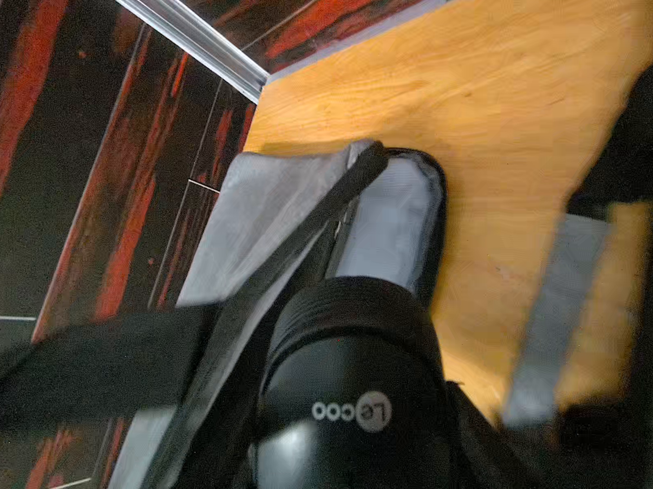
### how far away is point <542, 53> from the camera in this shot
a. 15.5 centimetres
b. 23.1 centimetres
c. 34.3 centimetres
a

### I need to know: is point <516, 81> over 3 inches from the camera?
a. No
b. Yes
b

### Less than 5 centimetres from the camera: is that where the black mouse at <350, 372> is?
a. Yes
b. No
b

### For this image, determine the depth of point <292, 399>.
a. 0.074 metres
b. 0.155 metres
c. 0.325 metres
a

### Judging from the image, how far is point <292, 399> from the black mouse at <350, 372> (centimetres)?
1.7 centimetres

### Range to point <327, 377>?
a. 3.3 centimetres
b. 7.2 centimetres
b

